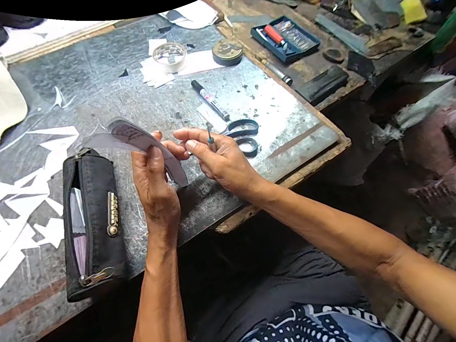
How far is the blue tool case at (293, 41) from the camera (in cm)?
57.8
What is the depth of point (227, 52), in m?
0.503
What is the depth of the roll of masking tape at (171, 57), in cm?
51.3
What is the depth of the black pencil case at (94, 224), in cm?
31.9
